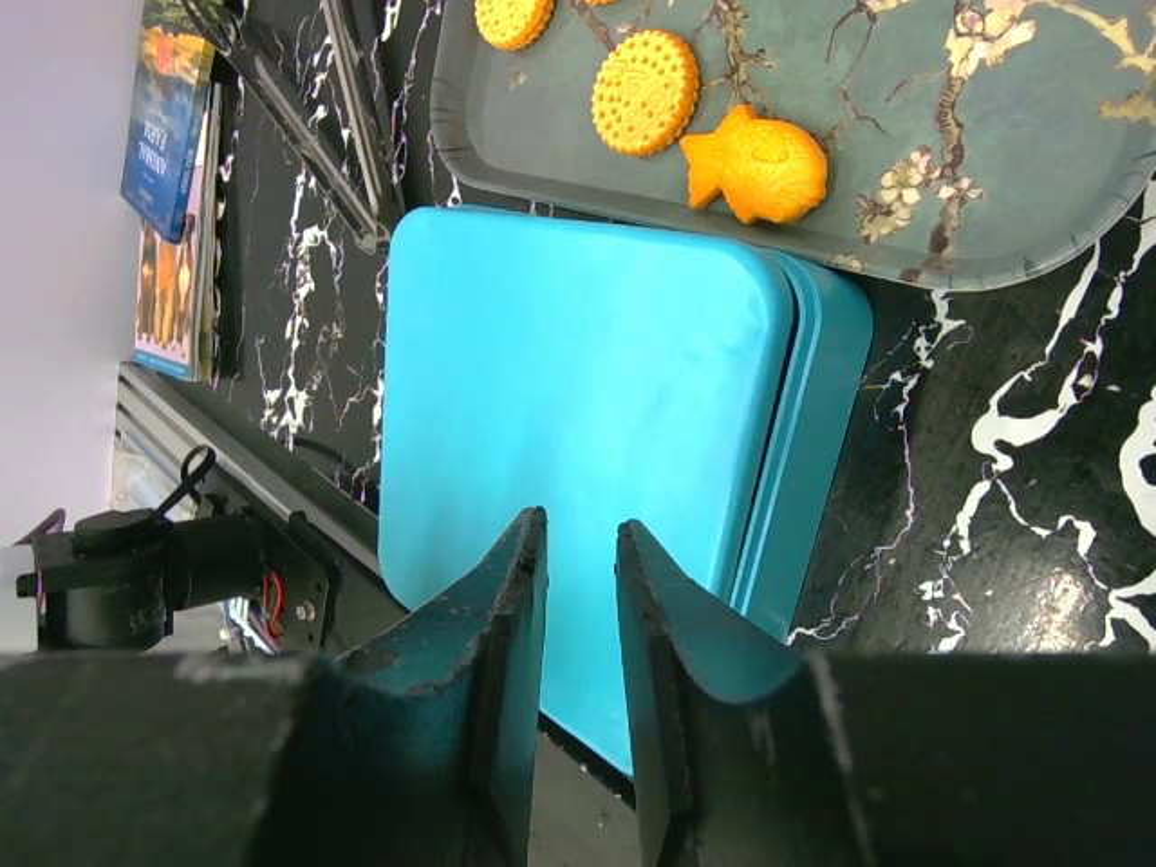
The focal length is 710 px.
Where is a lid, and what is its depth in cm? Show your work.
Location: (584, 371)
Edges: (541, 688), (599, 224)
Size in the image = √((599 − 541)² + (688 − 224)²) = 468 px
True size ≈ 17.1 cm
Distance = focal length × true size ÷ size in the image = 710 × 17.1 ÷ 468 = 25.9 cm
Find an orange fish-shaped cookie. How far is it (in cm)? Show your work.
Location: (764, 163)
Edges: (752, 108), (756, 217)
Size in the image = √((756 − 752)² + (217 − 108)²) = 109 px
True size ≈ 4.0 cm
Distance = focal length × true size ÷ size in the image = 710 × 4.0 ÷ 109 = 26.1 cm
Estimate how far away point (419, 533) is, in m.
0.317
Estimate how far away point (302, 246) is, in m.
0.479
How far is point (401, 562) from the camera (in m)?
0.329
